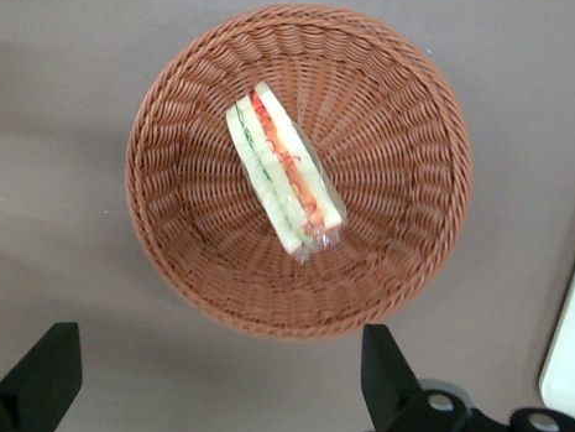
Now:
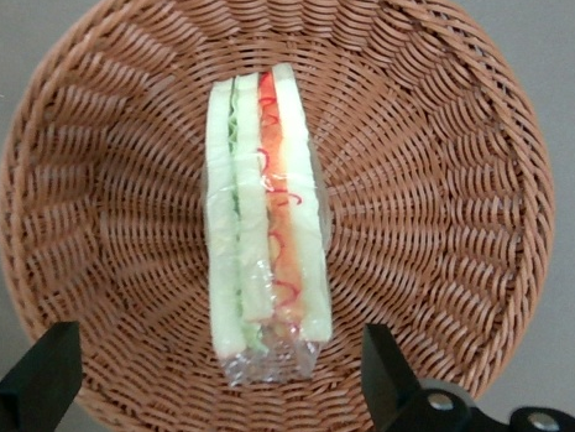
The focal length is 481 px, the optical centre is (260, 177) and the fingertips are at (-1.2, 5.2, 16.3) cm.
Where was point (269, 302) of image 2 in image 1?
[303, 216]
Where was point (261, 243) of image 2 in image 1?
[287, 188]
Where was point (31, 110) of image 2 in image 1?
[137, 147]
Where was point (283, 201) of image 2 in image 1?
[290, 162]
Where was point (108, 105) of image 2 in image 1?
[177, 128]
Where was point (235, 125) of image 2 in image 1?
[248, 132]
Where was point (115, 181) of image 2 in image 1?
[190, 173]
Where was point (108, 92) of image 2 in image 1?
[175, 120]
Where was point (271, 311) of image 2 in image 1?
[306, 220]
